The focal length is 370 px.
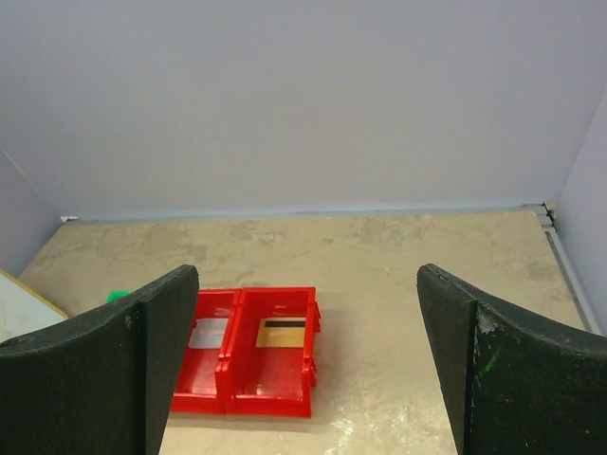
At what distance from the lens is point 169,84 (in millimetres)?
673

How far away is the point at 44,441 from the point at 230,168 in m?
0.750

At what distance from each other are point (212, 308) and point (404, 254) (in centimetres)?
35.8

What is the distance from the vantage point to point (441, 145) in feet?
2.241

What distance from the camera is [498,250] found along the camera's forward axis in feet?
2.180

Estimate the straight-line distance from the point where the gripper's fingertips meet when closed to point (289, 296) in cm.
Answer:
44.8

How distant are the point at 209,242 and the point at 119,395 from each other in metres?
0.738

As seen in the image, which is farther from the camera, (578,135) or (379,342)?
(578,135)

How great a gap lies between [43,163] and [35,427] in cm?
99.6

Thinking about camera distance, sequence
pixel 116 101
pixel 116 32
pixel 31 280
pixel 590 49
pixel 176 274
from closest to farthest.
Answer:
pixel 176 274, pixel 590 49, pixel 116 32, pixel 116 101, pixel 31 280

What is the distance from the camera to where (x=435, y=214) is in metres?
0.754

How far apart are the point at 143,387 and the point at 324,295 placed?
1.862 feet

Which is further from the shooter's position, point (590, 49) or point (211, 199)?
point (211, 199)

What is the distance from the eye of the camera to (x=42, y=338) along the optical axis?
0.075 m

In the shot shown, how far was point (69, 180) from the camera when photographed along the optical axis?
0.881 meters

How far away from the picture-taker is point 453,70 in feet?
1.932

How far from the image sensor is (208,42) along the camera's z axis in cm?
61.1

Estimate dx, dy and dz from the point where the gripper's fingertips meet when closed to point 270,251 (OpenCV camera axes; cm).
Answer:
(-7.8, 2.3, 60.8)

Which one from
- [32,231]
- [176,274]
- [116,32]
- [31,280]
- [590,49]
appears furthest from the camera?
[32,231]

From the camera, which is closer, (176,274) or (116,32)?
(176,274)

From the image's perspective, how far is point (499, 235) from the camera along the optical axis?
68.9 cm

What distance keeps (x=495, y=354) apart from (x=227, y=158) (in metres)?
0.741

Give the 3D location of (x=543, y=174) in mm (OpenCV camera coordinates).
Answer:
(441, -109, 694)

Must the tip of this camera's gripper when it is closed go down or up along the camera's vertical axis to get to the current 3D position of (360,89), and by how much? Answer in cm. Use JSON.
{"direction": "up", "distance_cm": 25.9}

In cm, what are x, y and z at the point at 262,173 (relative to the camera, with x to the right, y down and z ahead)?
(-10.0, -12.4, 78.7)

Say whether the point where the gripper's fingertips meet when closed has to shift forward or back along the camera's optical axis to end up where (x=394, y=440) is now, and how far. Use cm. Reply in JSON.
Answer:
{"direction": "forward", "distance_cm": 33.1}

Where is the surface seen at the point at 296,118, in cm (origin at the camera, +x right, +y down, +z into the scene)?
(-2.5, -21.1, 68.5)
